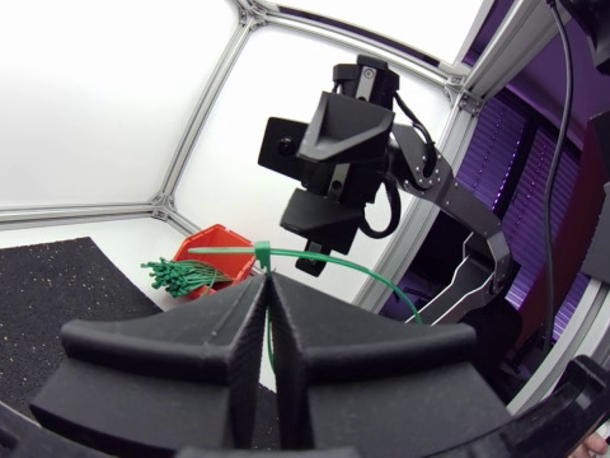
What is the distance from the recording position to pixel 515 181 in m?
2.036

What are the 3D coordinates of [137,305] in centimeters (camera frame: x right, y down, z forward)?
(-30.5, 15.0, 45.9)

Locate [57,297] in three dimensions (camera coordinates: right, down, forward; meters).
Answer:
(-0.403, 0.125, 0.340)

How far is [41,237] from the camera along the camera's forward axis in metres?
0.432

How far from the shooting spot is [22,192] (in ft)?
1.330

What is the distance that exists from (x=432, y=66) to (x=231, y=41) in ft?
2.079

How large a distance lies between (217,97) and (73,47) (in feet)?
1.704

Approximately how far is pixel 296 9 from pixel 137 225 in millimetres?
824

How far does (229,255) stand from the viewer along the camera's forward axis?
0.749 metres

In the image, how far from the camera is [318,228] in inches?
7.44

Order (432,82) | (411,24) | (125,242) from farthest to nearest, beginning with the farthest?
(432,82)
(125,242)
(411,24)

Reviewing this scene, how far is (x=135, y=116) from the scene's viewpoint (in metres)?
0.633

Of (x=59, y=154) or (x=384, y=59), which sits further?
(x=384, y=59)

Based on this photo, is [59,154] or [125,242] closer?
[59,154]

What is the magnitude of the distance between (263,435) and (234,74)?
3.111ft

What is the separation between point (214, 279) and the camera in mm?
595

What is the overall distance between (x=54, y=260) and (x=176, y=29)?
0.645 m

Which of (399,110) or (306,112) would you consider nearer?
(399,110)

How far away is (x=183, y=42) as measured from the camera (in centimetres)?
62.7

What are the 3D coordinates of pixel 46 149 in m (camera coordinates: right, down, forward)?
(-0.564, -0.167, 0.426)

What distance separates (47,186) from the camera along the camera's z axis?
1.550 ft

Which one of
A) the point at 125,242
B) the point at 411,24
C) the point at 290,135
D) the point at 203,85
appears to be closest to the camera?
the point at 290,135

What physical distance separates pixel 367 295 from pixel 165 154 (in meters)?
0.749
